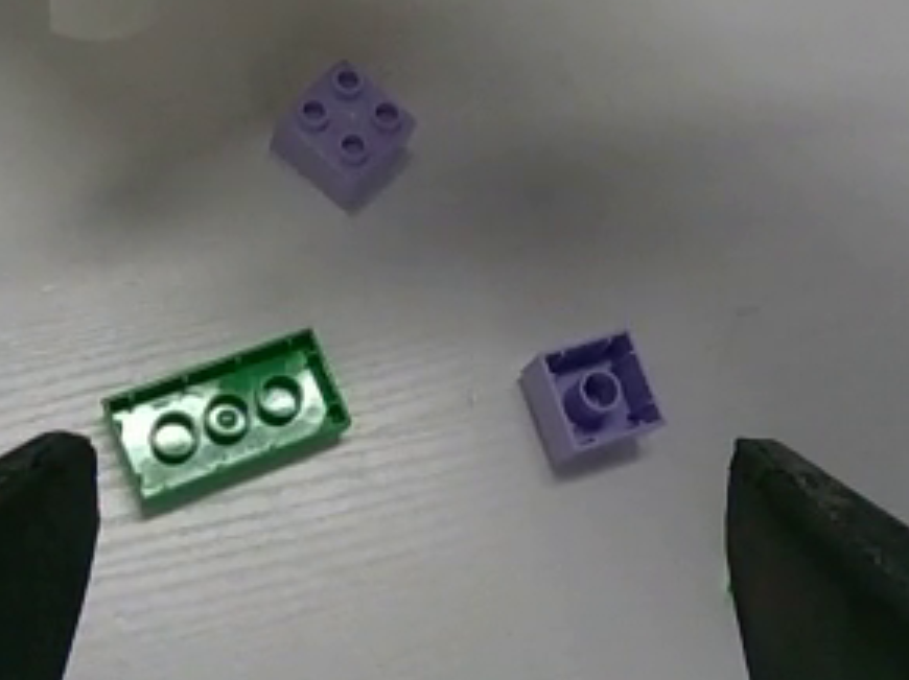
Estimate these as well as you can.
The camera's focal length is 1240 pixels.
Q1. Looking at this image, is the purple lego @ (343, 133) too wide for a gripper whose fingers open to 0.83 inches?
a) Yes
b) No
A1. a) Yes

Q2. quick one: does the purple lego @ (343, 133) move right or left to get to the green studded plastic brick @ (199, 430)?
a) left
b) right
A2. a) left

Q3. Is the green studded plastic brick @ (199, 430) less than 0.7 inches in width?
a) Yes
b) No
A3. b) No

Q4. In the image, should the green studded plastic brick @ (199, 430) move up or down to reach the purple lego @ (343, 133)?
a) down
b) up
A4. b) up

